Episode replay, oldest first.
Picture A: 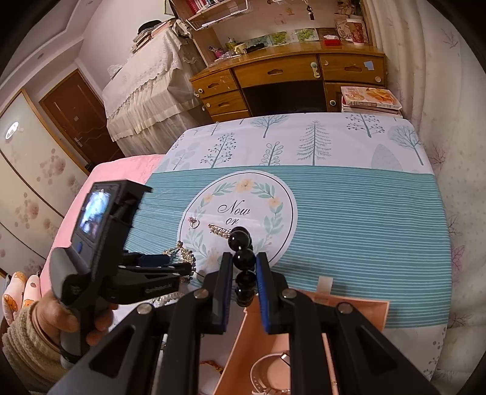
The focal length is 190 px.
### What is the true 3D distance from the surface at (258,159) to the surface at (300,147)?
Roughly 8.4 centimetres.

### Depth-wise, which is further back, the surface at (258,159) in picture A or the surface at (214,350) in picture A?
That would be the surface at (258,159) in picture A.

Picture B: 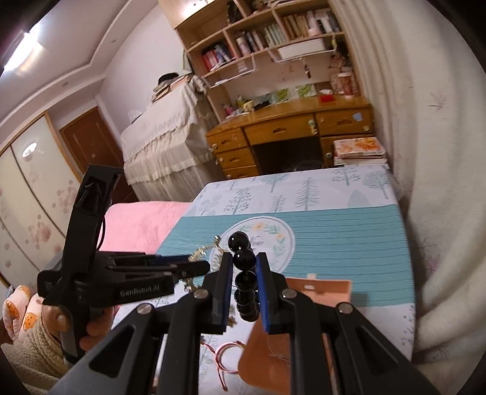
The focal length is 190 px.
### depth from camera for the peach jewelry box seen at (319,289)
26.0 centimetres from the camera.

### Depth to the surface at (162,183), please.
I'd say 182.6 centimetres.

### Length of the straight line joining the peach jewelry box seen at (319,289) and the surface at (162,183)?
Approximately 189.1 centimetres.

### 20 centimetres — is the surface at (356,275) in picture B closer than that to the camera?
No.

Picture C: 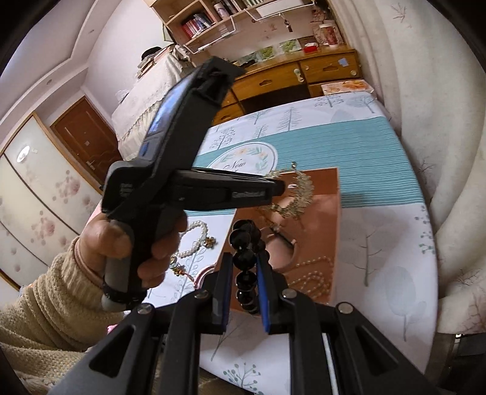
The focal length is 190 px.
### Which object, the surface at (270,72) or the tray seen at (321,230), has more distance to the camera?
I'd go with the surface at (270,72).

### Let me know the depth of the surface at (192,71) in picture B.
118.8 centimetres, roughly.

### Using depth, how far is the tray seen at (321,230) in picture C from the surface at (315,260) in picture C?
I get 3.9 centimetres.

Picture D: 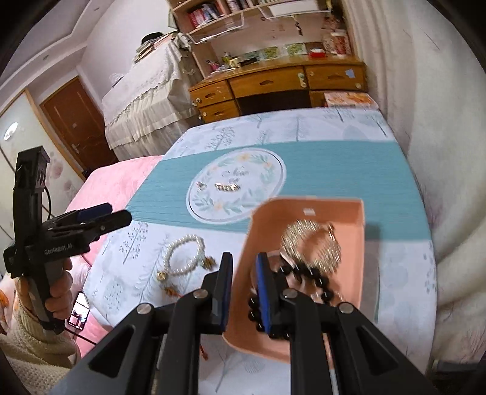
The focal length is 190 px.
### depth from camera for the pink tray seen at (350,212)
Depth: 20.2 centimetres.

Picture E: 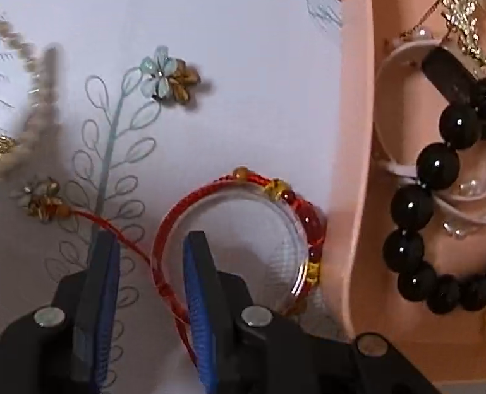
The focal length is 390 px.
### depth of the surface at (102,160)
Estimated at 15.1 centimetres.

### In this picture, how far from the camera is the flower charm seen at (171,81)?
Depth: 14.9 centimetres.

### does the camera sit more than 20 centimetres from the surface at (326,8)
No.

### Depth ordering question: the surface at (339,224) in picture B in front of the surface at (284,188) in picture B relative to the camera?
Yes.

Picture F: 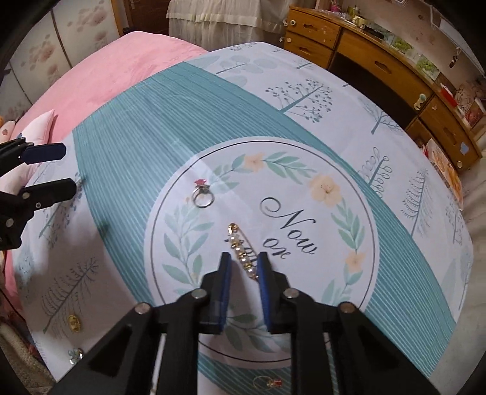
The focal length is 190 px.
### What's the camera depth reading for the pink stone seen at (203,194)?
Depth: 15.1 centimetres.

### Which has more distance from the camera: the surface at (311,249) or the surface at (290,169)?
That would be the surface at (290,169).

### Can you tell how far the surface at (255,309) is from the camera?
The depth is 12.0 centimetres.

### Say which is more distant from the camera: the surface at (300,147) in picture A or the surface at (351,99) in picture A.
The surface at (351,99) in picture A, I'd say.

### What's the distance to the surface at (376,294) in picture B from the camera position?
It's 22.1 centimetres away.

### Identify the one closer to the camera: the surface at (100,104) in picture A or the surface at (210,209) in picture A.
The surface at (210,209) in picture A, by the look of it.

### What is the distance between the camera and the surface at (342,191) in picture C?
Somewhere near 23.5 centimetres.

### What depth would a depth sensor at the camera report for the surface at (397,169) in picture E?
12.3 centimetres from the camera.

